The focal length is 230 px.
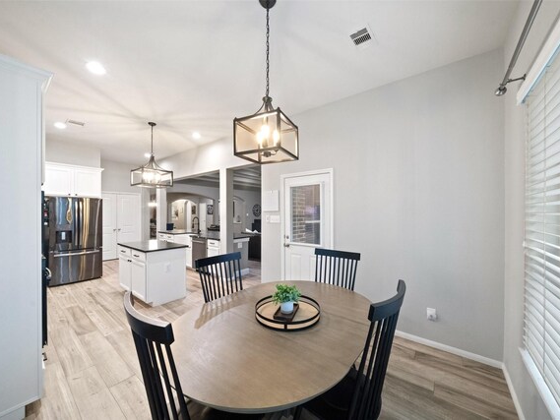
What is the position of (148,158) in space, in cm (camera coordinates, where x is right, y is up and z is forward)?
(-362, 140, 634)

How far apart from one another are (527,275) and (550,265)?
0.49 m

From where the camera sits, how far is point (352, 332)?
1.31 meters

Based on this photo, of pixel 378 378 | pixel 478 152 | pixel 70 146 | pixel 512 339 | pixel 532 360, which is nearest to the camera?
pixel 378 378

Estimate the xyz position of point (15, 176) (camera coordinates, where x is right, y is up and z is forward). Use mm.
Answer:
(-1856, 234, 1609)

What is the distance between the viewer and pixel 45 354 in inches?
90.1

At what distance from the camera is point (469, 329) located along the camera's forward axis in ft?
7.46

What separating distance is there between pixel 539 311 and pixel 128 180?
8.36 meters

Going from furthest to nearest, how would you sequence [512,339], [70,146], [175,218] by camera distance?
[175,218] → [70,146] → [512,339]

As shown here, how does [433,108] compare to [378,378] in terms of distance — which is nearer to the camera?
[378,378]

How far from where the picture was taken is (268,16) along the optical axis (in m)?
1.76

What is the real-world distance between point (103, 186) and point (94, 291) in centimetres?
348

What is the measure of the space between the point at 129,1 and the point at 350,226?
2.99 meters

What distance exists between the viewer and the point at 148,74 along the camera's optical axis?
8.40 ft

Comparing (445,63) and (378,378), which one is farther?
(445,63)

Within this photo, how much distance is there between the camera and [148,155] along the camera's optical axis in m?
6.05

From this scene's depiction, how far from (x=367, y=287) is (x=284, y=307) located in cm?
178

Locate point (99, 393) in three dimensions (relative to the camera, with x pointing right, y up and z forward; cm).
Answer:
(-143, -146, 183)

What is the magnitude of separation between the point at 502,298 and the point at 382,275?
3.38 feet

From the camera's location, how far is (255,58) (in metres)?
2.32

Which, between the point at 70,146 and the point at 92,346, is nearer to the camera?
the point at 92,346

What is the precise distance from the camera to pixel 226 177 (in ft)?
15.3

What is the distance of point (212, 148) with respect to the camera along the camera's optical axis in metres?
4.97
